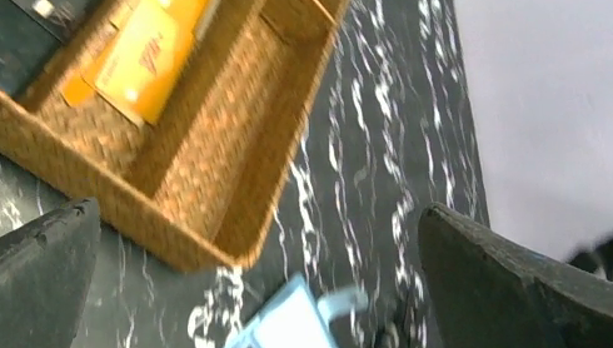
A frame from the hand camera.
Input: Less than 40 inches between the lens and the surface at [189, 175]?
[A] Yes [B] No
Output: [A] Yes
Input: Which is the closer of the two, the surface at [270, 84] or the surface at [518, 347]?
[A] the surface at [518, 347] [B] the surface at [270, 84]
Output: [A] the surface at [518, 347]
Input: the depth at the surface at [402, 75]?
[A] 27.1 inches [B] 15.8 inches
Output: [A] 27.1 inches
